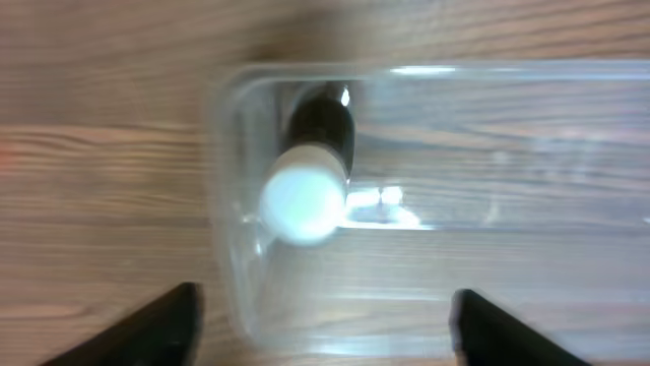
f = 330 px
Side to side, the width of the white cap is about 1.4 in.
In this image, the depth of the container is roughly 9.4 in.
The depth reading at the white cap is 5.5 in.
